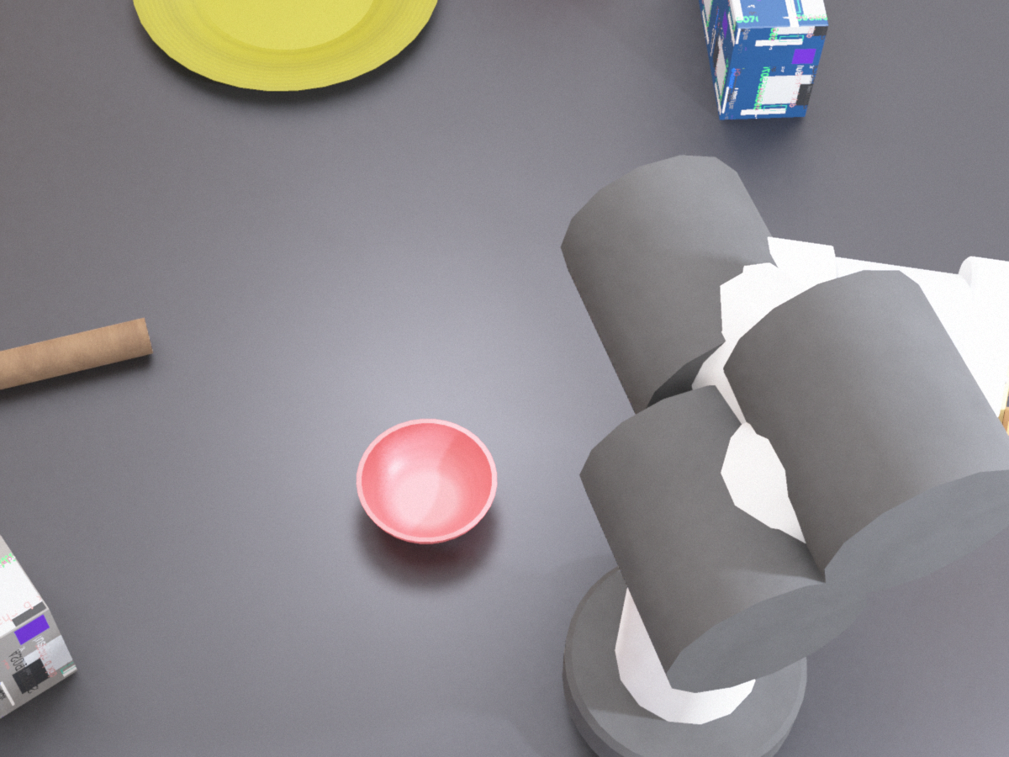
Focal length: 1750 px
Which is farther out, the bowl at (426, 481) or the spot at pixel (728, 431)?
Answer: the bowl at (426, 481)
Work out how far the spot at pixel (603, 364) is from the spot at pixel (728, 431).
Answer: about 0.3 m
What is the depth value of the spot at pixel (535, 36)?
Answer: about 1.3 m
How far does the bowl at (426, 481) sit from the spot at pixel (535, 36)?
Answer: about 0.4 m
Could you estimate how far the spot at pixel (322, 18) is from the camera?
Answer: about 1.3 m
